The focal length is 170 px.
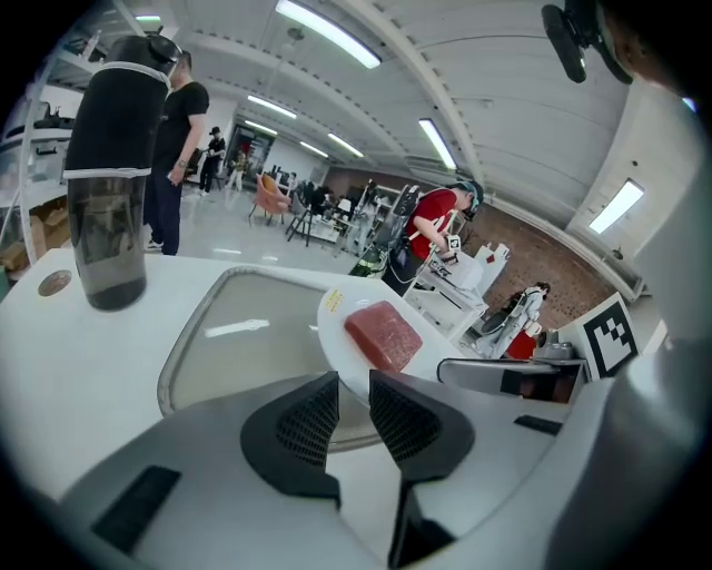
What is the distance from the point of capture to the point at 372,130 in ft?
9.439

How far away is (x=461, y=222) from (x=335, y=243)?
9.386ft

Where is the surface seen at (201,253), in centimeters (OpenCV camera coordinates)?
(-167.6, -36.3, 146.1)

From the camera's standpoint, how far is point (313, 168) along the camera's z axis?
4.744 meters

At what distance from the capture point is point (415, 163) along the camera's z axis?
342.9cm

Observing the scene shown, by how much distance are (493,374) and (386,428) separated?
0.109 meters

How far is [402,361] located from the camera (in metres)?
0.129

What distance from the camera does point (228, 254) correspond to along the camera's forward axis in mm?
1675

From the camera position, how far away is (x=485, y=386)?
114 mm

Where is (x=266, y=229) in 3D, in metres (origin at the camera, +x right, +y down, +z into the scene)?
(-1.558, -1.000, 2.709)

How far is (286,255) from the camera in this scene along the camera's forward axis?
7.446ft

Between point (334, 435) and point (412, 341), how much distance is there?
0.367ft

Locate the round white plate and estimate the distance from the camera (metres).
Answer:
[334,316], 0.135 metres

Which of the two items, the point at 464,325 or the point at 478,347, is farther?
the point at 478,347

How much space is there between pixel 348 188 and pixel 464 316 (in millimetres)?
5298

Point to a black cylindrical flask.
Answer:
[109,166]

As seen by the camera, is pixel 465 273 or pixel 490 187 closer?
pixel 465 273

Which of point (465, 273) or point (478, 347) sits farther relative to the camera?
point (478, 347)

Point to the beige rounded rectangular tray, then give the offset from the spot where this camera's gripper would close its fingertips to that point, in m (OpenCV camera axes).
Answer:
(245, 334), offset (-0.130, 0.001, 0.056)

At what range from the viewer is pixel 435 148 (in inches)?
103.16
